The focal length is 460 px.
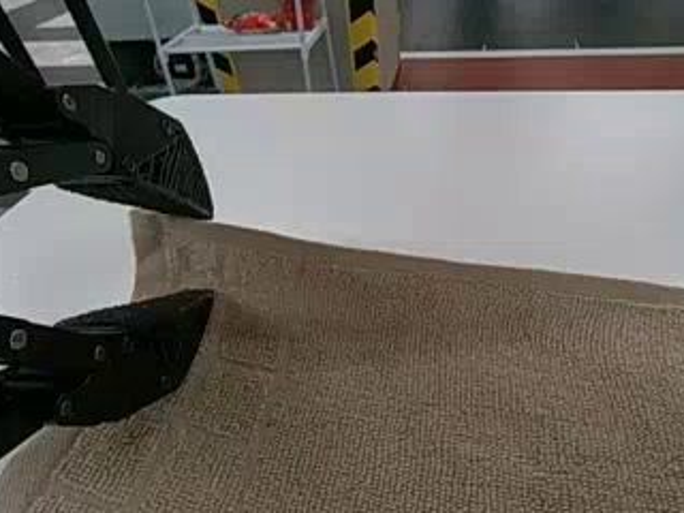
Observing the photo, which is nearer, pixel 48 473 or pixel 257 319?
pixel 48 473

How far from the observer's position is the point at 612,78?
2248mm

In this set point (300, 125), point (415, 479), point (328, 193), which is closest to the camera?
point (415, 479)

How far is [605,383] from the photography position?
0.171m

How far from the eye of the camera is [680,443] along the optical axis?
15.0 centimetres

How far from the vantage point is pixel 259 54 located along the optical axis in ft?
6.632

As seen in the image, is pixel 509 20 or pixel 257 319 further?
pixel 509 20

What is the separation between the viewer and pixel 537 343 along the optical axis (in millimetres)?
188

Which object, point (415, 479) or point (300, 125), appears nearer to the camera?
point (415, 479)

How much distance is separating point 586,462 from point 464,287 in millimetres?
86

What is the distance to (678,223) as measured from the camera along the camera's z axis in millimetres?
232

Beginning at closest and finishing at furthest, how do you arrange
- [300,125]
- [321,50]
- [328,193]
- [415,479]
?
[415,479]
[328,193]
[300,125]
[321,50]

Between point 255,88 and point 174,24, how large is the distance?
0.407 meters

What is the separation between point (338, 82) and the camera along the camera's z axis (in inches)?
79.08

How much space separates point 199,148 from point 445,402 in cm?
27.3

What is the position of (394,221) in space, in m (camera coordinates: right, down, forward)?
(0.030, -0.020, 0.263)

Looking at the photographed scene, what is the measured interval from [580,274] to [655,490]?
9.4 cm

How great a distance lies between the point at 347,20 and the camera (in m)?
1.838

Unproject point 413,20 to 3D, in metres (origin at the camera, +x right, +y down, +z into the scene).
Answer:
(0.533, -1.748, 3.376)

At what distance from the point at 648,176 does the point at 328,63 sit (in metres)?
1.866

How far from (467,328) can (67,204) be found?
279 mm

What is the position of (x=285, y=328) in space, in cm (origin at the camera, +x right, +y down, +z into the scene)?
(-2.5, 3.2, 21.0)

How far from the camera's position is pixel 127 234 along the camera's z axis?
289 mm
